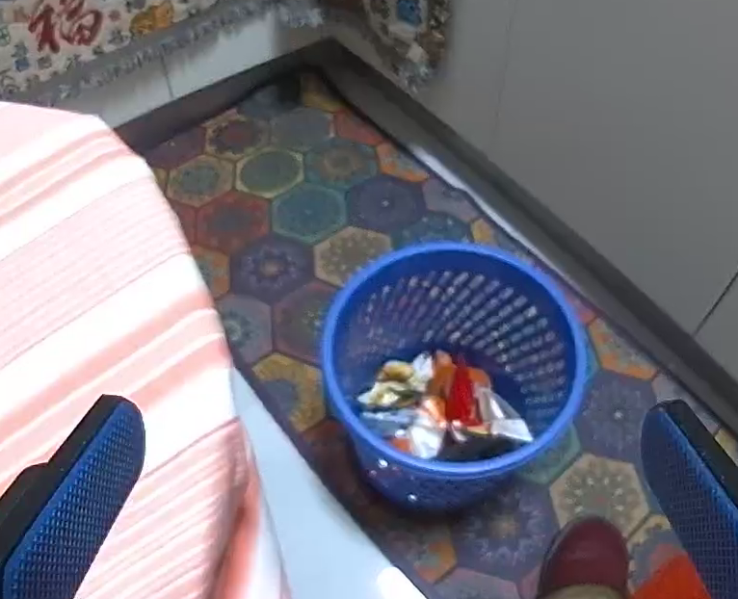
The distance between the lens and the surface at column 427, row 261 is 635 mm.
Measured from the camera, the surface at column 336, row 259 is 941 mm away.
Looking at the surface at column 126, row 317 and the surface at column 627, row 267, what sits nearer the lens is the surface at column 126, row 317.
